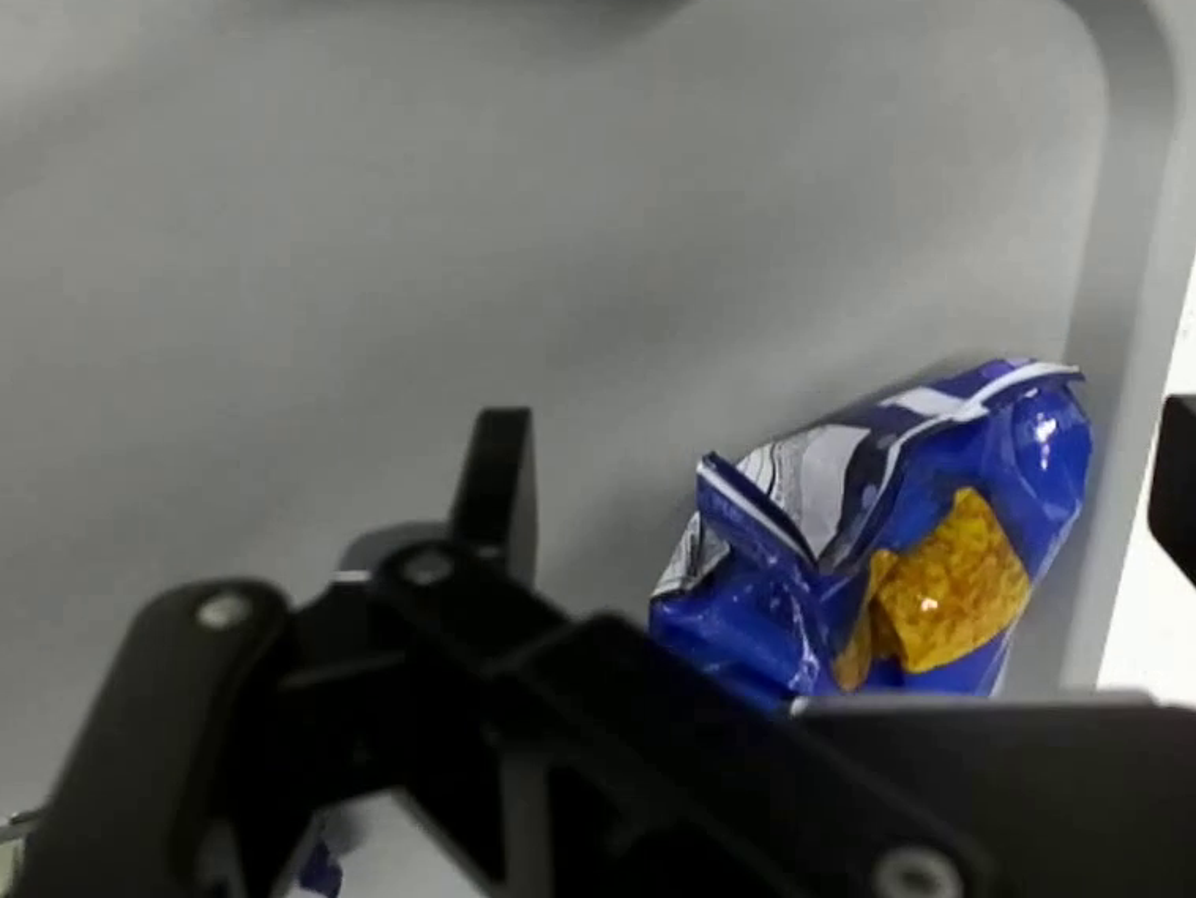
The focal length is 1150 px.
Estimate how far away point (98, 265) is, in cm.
24.3
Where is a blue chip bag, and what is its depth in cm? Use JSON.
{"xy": [874, 537], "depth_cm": 23.1}
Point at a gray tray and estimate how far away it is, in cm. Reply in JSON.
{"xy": [138, 190], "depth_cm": 23.9}
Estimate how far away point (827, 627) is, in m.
0.23
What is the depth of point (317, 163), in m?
0.24
